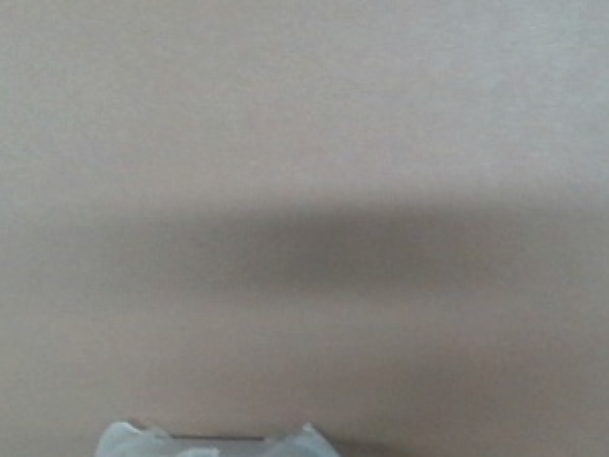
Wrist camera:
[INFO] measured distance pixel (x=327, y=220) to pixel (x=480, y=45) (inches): 3
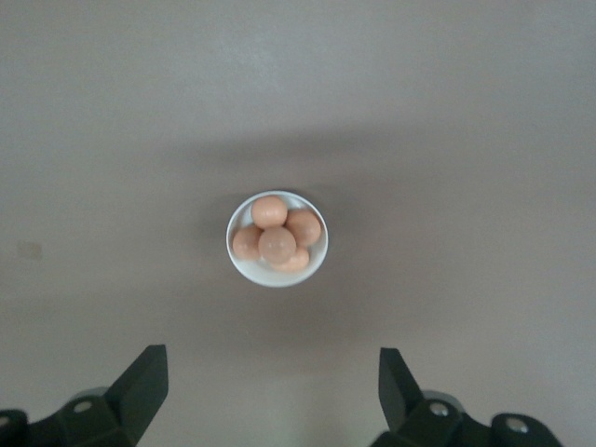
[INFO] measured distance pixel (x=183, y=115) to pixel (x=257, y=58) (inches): 4
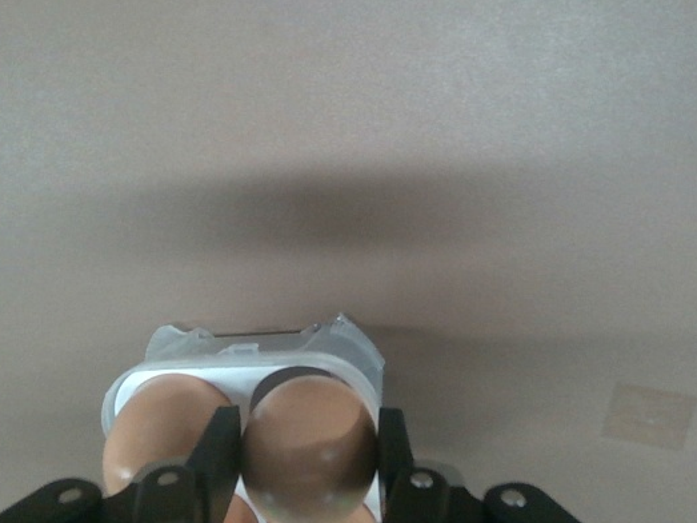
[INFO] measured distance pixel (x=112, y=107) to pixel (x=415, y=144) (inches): 5
